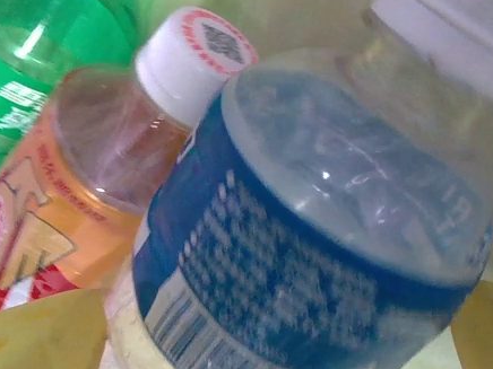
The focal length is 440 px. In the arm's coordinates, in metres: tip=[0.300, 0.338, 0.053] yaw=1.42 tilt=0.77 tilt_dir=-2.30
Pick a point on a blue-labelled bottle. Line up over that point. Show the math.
Blue-labelled bottle: pixel (312, 249)
Going straight down, the gripper lands at: (366, 259)
Offset right in the picture ≈ 0.020 m (measured in the arm's xy plane; from this camera angle, the point appears left of the landing spot)
Offset up in the picture ≈ 0.019 m
Picture right, in the arm's axes = (cos(yaw), sin(yaw)) = (cos(1.42), sin(1.42)) = (0.150, 0.989)
Picture up, in the arm's axes = (-sin(yaw), cos(yaw)) = (-0.989, 0.150)
Move = offset right × picture right + offset up × picture up = 0.020 × (0.150, 0.989) + 0.019 × (-0.989, 0.150) = (-0.016, 0.023) m
Goal = tip + move = (0.300, 0.338) + (-0.016, 0.023) = (0.284, 0.361) m
Distance to move = √((-0.016)² + 0.023²) = 0.028 m
Lined up already (within 0.02 m)? 0.028 ≥ 0.02, so no
